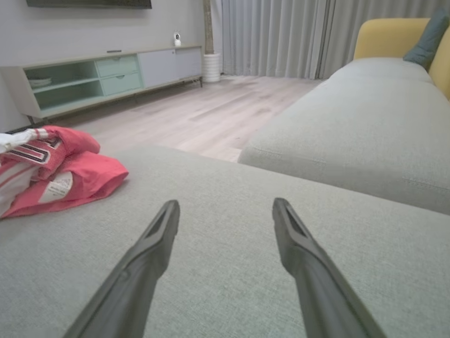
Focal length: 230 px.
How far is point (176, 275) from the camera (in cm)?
22.2
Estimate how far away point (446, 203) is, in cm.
40.4
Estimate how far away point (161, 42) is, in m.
2.767
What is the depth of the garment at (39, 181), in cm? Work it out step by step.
Real span ≈ 11.8 cm
Edges: (29, 129), (46, 211)
Span in the image = √((46 − 29)² + (211 − 129)²) = 84 px
Depth = focal length × real span ÷ span in the image = 230 × 11.8 ÷ 84 = 32.3 cm
